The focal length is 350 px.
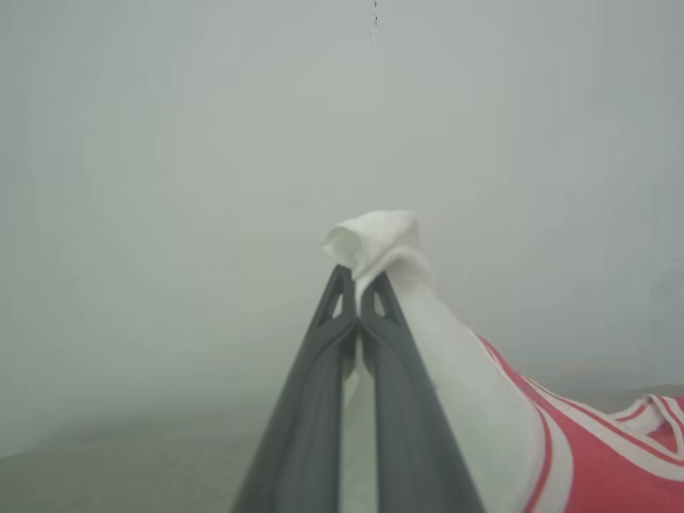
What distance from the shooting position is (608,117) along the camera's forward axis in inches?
19.44

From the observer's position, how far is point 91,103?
0.44 m

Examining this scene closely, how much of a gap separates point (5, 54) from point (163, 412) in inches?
21.29

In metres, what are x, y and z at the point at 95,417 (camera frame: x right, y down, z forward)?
(-0.400, 0.263, 0.594)

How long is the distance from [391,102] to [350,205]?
0.15m

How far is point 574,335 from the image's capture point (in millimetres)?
616

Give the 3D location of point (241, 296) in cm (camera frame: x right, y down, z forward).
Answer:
(-15.1, 6.0, 54.0)

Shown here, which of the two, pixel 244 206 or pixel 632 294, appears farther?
pixel 632 294

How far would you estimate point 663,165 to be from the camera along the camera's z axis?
525 mm

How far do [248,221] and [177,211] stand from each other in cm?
9.4

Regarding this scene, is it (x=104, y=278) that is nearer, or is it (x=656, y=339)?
(x=104, y=278)

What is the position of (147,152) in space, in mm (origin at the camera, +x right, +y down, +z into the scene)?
(-252, -136, 466)

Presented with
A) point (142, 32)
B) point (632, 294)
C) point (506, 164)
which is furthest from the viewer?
point (632, 294)

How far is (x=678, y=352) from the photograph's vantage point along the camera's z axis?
0.66 metres

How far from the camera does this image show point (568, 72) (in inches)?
18.40

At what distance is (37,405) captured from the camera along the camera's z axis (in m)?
0.58

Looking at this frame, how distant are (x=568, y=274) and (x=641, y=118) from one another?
0.28 metres

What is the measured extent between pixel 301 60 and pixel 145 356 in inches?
19.30

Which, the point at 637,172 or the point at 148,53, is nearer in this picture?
the point at 148,53

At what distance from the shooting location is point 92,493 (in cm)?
36.4

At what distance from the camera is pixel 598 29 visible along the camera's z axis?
450mm

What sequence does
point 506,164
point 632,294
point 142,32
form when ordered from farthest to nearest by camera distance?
1. point 632,294
2. point 506,164
3. point 142,32

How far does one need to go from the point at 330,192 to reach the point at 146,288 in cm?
30.0
